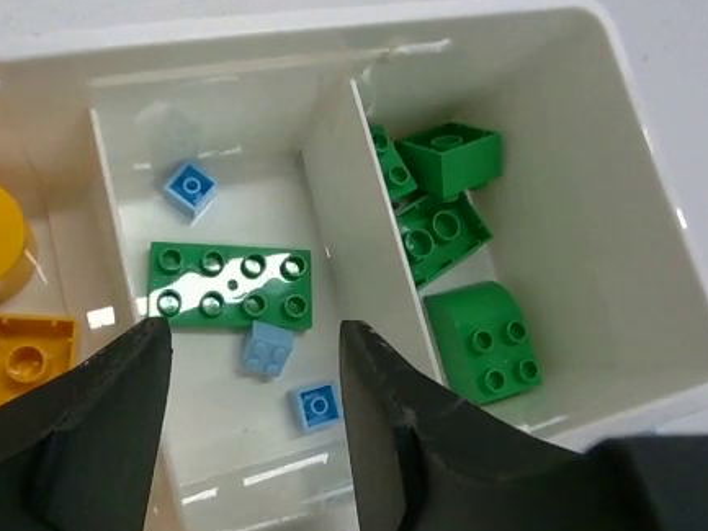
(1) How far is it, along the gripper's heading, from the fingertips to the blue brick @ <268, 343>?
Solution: 4.5 centimeters
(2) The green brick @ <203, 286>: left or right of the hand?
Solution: left
